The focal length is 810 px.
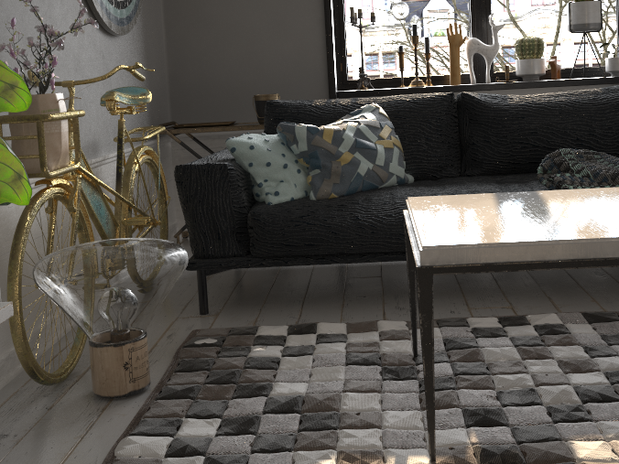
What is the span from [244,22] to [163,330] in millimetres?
2207

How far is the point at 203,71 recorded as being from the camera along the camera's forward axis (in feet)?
15.3

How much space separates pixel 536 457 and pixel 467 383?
1.49ft

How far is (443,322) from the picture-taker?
281cm

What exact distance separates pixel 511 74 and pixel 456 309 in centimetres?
218

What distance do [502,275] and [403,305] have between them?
574 millimetres

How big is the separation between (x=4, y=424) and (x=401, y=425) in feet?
3.53

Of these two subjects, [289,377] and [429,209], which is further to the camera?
[289,377]

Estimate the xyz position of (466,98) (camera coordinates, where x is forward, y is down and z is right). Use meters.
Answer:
(3.53, -0.59, 0.70)

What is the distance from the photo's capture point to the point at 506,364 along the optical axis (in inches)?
94.8

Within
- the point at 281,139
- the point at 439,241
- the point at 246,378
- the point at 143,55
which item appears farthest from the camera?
the point at 143,55

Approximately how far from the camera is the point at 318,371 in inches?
96.8

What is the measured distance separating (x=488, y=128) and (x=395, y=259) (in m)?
0.84

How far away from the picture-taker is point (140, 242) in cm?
240

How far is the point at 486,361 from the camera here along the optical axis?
2.45m

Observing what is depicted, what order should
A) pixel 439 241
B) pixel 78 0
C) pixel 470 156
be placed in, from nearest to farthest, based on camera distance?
pixel 439 241
pixel 78 0
pixel 470 156

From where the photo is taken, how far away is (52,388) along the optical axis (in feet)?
8.29

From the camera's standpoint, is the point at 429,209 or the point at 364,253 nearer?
the point at 429,209

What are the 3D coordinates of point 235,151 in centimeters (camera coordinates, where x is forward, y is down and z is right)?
(320, -32, -29)

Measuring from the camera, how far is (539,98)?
11.6 ft

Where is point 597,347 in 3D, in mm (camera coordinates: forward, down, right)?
(2502, 352, 883)

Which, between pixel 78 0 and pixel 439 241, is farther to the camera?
pixel 78 0

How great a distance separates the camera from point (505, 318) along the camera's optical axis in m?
2.83
